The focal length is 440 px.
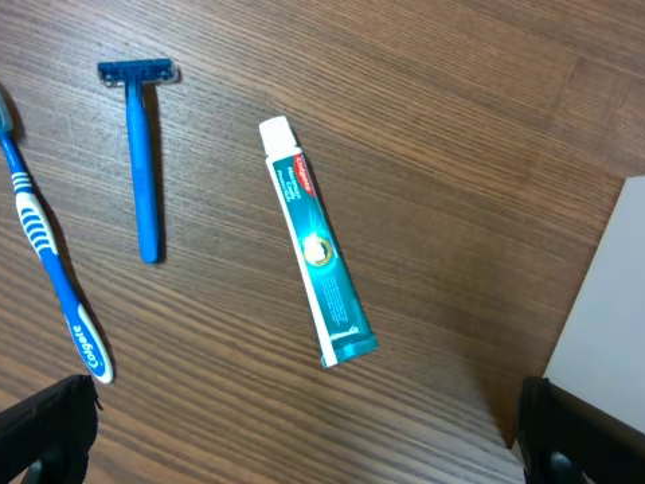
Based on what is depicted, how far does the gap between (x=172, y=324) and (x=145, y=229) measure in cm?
5.9

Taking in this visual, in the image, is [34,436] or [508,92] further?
[508,92]

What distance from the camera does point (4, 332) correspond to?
24.6cm

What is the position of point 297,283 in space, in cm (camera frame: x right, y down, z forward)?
(-1.5, 2.4, 25.8)

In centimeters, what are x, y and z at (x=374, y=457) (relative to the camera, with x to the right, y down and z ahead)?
(3.2, 13.2, 26.7)

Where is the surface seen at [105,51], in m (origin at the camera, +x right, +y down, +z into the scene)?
(-0.123, -0.108, 0.242)

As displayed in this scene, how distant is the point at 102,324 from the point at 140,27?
0.172 meters

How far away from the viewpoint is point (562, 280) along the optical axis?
0.270 meters

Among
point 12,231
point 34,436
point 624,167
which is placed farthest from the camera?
point 624,167

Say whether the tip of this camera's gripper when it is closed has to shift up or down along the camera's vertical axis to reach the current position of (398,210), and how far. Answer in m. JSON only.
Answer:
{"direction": "up", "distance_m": 0.053}

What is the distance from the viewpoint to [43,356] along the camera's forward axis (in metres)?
0.249

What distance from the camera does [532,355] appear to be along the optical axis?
272 millimetres

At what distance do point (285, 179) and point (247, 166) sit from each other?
1.25 inches

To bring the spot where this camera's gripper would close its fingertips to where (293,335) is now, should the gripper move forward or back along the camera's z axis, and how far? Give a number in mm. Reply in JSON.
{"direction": "forward", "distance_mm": 165}

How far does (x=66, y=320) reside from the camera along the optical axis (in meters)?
0.239

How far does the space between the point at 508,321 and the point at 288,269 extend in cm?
13.8

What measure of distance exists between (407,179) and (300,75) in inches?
3.41

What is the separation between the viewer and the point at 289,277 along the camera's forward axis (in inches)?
10.14

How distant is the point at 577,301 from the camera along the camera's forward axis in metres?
0.269

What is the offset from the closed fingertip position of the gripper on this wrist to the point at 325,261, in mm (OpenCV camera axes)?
(6, -23, 147)

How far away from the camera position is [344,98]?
0.834ft

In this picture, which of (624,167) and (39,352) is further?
(624,167)

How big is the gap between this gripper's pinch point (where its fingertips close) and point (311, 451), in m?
0.193

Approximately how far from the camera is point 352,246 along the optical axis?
0.259 metres

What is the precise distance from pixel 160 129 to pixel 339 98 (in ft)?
0.343

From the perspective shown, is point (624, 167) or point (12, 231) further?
point (624, 167)

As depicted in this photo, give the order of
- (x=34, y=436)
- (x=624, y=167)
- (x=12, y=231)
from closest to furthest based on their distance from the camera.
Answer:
1. (x=34, y=436)
2. (x=12, y=231)
3. (x=624, y=167)
